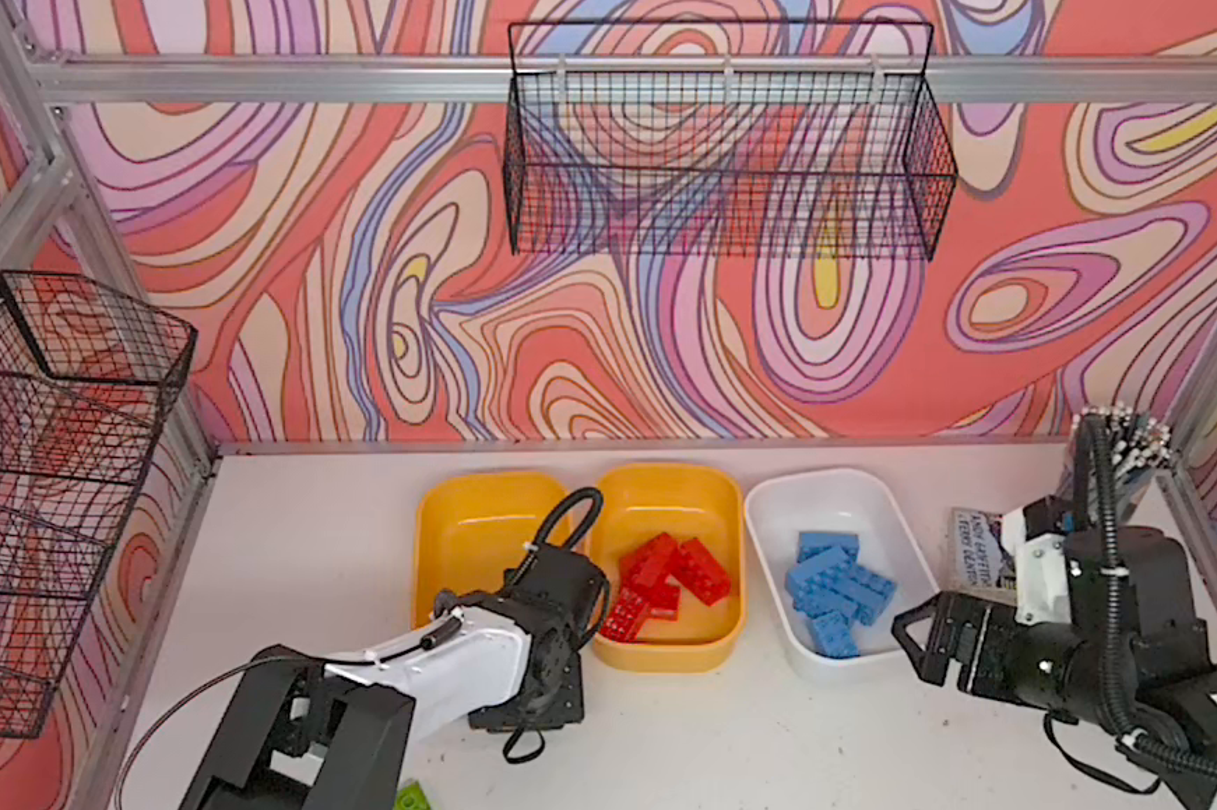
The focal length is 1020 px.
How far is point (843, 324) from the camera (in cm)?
117.1
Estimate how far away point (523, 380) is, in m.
1.220
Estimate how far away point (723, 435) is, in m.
1.295
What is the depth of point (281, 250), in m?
1.083
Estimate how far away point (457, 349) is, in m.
1.188
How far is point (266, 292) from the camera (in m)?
1.127
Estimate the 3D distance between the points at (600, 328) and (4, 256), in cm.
57.9
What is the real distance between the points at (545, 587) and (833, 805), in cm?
34.9
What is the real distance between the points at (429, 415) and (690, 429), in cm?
32.3
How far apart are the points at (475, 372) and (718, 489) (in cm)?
32.8
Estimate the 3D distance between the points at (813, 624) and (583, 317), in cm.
43.6
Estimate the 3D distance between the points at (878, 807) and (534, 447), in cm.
61.2
